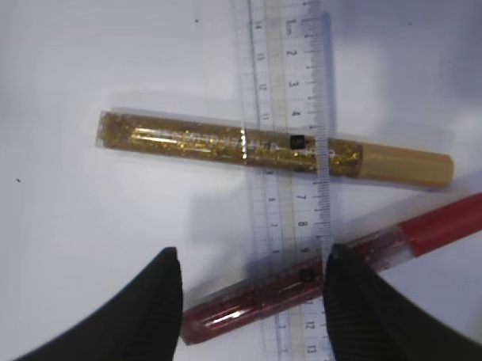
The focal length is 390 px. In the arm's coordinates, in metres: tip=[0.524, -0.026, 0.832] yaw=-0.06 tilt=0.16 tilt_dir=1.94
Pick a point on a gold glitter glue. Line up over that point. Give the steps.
Gold glitter glue: at (269, 147)
Where the gripper would land: (256, 212)
Error right in the picture ≈ 0.005 m
Error up in the picture ≈ 0.028 m
Picture right, in the arm's axes = (cos(yaw), sin(yaw)) = (cos(-0.06), sin(-0.06)) = (0.998, -0.060)
Picture up, in the arm's axes = (-sin(yaw), cos(yaw)) = (0.060, 0.998)
Move = error right * picture right + error up * picture up = 0.005 * (0.998, -0.060) + 0.028 * (0.060, 0.998) = (0.007, 0.028) m
Goal = tip + move = (0.524, -0.026) + (0.007, 0.028) = (0.531, 0.002) m
Length of the move = sqrt(0.007^2 + 0.028^2) = 0.029 m
Lined up already (within 0.02 m)? 0.029 >= 0.02, so no
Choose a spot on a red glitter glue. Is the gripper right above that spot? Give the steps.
Red glitter glue: at (290, 288)
Where the gripper would land: (256, 212)
Error right in the picture ≈ 0.014 m
Error up in the picture ≈ -0.025 m
Picture right, in the arm's axes = (cos(yaw), sin(yaw)) = (cos(-0.06), sin(-0.06)) = (0.998, -0.060)
Picture up, in the arm's axes = (-sin(yaw), cos(yaw)) = (0.060, 0.998)
Move = error right * picture right + error up * picture up = 0.014 * (0.998, -0.060) + (-0.025) * (0.060, 0.998) = (0.012, -0.026) m
Goal = tip + move = (0.524, -0.026) + (0.012, -0.026) = (0.536, -0.052) m
Length of the move = sqrt(0.012^2 + (-0.026)^2) = 0.029 m
Lined up (within 0.02 m)? 0.029 >= 0.02, so no
